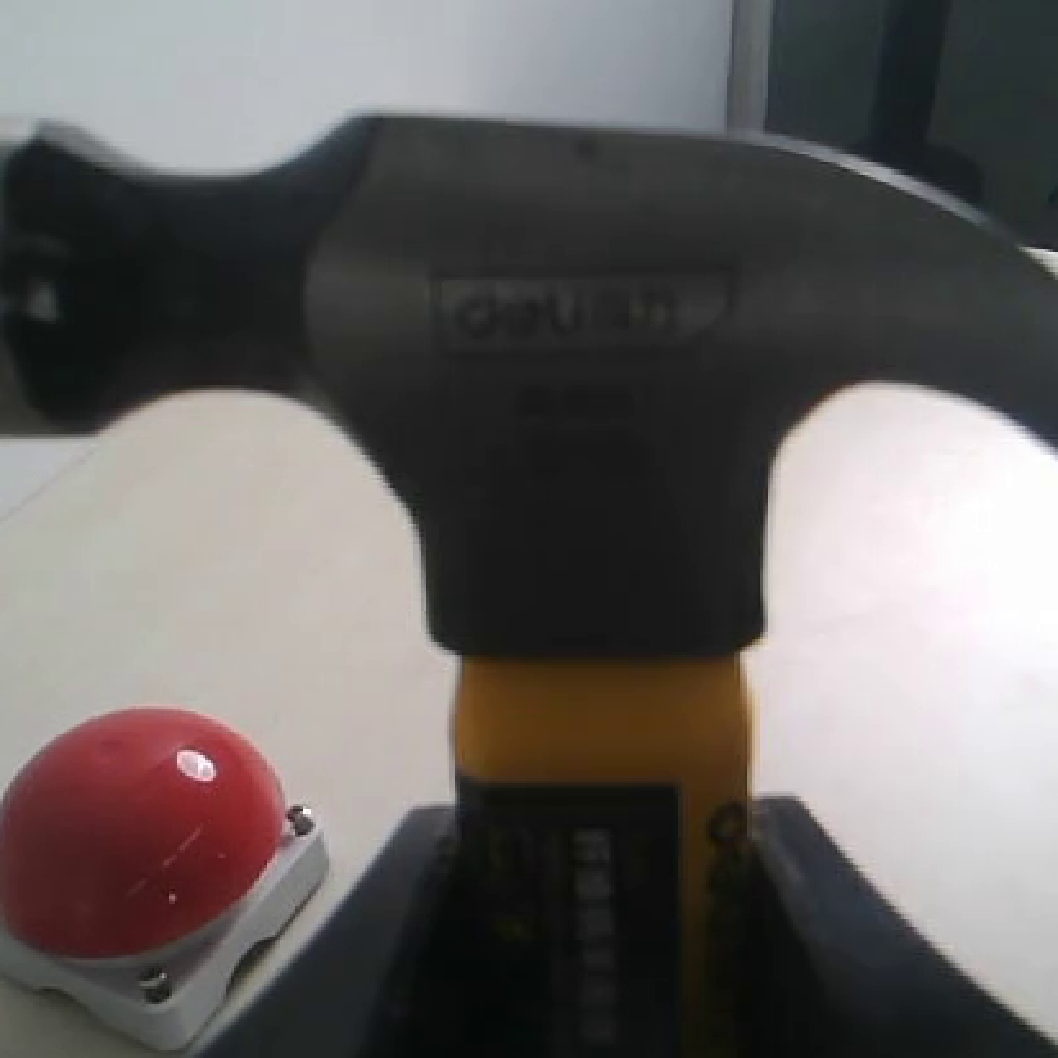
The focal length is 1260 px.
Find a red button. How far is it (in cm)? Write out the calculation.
Location: (139, 823)
Edge pixels: (42, 751), (213, 921)
Span in pixels = √((213 − 42)² + (921 − 751)²) = 241 px
Physical span ≈ 7.4 cm
Depth = focal length × physical span / span in pixels = 1260 × 7.4 / 241 = 38.7 cm
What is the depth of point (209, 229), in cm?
8.2
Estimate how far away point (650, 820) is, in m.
0.093
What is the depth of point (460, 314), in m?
0.078
